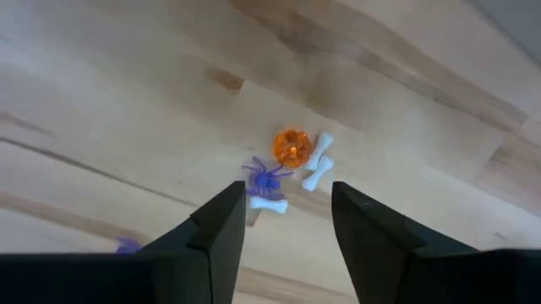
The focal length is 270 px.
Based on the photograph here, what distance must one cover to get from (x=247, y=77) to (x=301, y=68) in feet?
0.102

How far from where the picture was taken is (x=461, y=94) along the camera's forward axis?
0.554 ft

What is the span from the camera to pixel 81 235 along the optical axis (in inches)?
6.98

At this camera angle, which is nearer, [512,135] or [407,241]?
[407,241]

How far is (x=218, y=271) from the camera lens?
6.4 centimetres

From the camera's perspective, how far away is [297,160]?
0.172 metres

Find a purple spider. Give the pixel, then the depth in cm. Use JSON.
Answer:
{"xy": [266, 179], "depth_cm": 17.5}

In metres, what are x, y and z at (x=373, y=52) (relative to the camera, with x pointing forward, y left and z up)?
(0.156, -0.060, 0.056)

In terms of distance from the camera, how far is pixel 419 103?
0.552 feet

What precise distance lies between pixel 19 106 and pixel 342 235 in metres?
0.179

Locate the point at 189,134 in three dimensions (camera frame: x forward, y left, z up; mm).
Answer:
(162, 46, 9)

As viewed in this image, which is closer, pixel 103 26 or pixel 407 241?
pixel 407 241

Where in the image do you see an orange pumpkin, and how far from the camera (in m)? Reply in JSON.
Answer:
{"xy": [292, 146], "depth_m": 0.169}

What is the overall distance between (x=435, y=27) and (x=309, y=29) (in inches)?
2.88

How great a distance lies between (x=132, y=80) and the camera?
150 millimetres

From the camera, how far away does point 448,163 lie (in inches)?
7.23

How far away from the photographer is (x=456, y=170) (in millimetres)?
186

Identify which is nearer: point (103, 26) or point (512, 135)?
point (103, 26)

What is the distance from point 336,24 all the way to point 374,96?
48 mm
